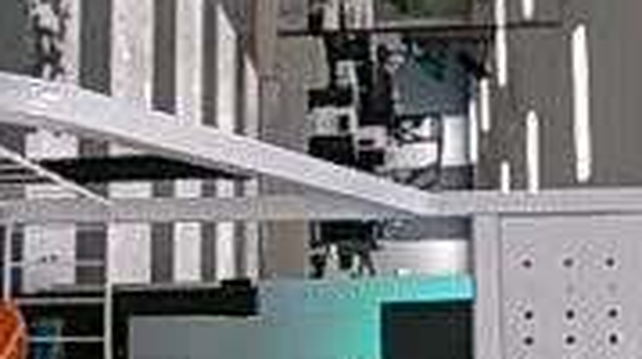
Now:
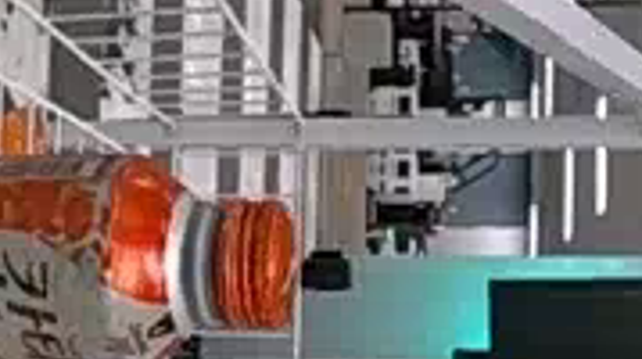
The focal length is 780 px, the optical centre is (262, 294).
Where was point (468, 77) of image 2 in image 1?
[405, 95]
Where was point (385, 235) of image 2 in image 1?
[329, 252]
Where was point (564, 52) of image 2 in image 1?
[245, 171]
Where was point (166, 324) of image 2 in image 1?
out of view
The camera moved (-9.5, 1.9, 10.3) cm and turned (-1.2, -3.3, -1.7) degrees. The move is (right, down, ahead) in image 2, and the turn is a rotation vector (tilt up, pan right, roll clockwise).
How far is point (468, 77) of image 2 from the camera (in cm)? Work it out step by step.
In image 1: (405, 95)
Lens distortion: small
Corrected for the turn = (405, 95) rotated by (1.2, 3.3, 1.7) degrees = (459, 80)
Parallax in x = 459 - 468 = -9 px, too small to triangulate
Estimated depth ≈ 823.3 cm
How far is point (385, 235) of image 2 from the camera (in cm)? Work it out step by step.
In image 1: (329, 252)
Lens distortion: small
Corrected for the turn = (329, 252) rotated by (1.2, 3.3, 1.7) degrees = (376, 238)
Parallax in x = 376 - 385 = -9 px, too small to triangulate
Estimated depth ≈ 847.9 cm
